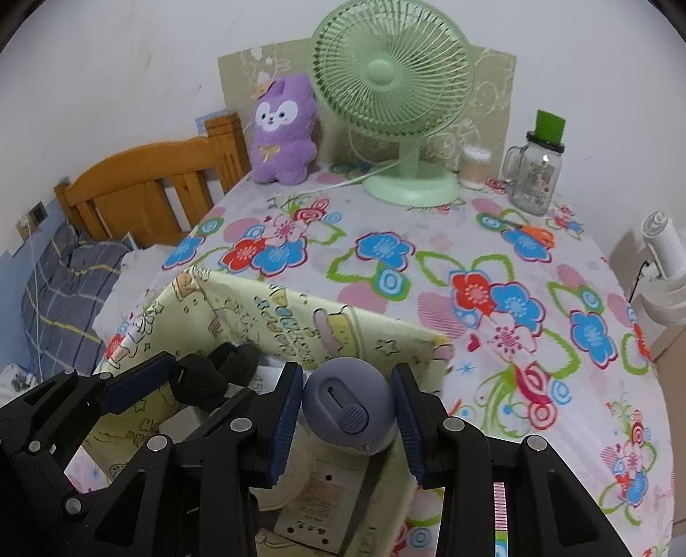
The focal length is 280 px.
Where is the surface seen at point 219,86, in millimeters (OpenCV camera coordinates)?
(-272, -431, 479)

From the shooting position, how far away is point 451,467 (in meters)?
0.059

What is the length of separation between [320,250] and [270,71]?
41.8cm

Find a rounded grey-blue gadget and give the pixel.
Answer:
(349, 410)

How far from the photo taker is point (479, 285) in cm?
29.9

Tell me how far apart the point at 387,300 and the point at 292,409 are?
0.208 metres

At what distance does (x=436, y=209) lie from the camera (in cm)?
42.0

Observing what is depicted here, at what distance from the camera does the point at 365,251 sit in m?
0.347

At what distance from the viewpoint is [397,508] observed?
8.5cm

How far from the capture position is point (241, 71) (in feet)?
1.481

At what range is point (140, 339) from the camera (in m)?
0.158

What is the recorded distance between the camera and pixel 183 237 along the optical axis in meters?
0.762

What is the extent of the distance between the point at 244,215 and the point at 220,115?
279mm

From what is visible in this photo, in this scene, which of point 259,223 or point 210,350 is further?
point 259,223

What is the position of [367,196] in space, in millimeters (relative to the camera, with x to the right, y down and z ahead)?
(41, -137, 460)

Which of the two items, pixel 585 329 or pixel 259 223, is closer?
pixel 585 329

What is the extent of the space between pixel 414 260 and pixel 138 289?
466 millimetres

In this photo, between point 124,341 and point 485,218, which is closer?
point 124,341
